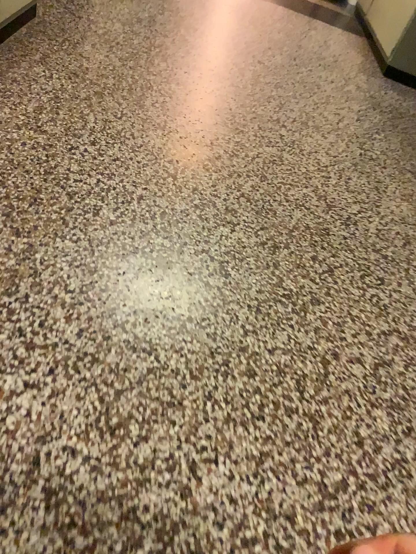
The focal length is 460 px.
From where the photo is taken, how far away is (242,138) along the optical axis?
2.63 metres

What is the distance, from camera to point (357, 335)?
1.77 metres

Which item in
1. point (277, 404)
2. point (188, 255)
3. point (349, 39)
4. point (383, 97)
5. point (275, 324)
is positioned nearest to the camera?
point (277, 404)

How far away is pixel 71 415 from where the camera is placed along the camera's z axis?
1.24m

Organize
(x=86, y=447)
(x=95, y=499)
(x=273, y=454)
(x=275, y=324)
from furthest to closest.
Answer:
1. (x=275, y=324)
2. (x=273, y=454)
3. (x=86, y=447)
4. (x=95, y=499)

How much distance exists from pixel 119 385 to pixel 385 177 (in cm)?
218

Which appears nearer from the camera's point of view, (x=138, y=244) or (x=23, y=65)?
(x=138, y=244)

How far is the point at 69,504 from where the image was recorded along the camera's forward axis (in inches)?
42.8

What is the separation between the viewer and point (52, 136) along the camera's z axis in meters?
2.09

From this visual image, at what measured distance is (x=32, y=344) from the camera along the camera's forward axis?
1349 mm

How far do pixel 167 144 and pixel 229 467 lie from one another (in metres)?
1.62

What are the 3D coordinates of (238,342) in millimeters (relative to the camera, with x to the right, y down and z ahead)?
(107, 244, 1587)

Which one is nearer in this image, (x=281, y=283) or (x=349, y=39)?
(x=281, y=283)

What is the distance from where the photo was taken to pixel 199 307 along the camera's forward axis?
164cm

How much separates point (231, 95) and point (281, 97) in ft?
1.43

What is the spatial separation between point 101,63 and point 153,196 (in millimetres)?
1246

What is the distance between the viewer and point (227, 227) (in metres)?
2.01

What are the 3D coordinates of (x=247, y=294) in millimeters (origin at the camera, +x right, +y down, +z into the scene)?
(151, 88, 1757)

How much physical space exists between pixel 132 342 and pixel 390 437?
88cm

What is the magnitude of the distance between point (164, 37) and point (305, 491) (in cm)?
315

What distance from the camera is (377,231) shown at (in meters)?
2.34

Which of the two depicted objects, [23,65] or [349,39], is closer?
[23,65]

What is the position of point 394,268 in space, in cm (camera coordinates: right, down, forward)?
(87, -1, 215)
